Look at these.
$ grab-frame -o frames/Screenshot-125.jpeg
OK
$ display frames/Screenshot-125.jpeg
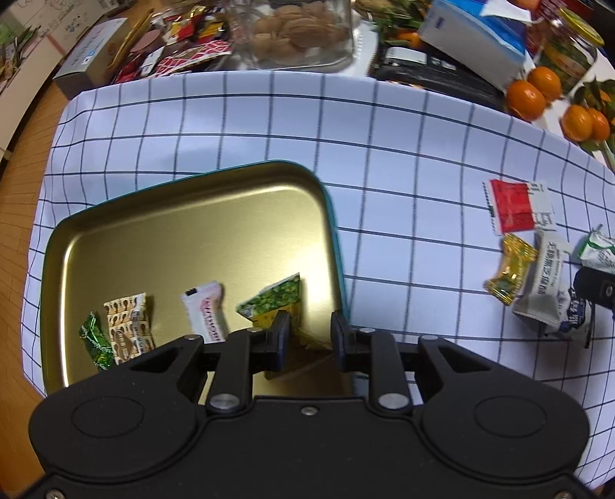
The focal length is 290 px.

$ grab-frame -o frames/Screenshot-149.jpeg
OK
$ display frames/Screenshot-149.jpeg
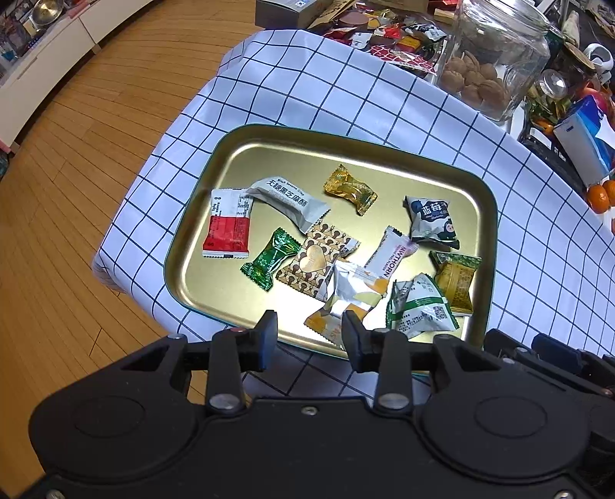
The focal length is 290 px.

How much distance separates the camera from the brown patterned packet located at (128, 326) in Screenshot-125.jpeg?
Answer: Roughly 0.190 metres from the viewpoint.
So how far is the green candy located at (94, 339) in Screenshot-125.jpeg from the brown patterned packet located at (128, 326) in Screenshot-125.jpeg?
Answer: That's roughly 0.055 metres.
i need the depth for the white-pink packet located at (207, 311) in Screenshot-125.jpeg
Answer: Roughly 0.193 metres.
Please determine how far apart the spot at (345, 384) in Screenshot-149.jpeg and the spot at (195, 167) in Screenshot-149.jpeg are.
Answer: I'd say 0.293 metres.
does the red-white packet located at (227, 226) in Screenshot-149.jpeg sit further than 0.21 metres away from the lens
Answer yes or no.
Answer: yes
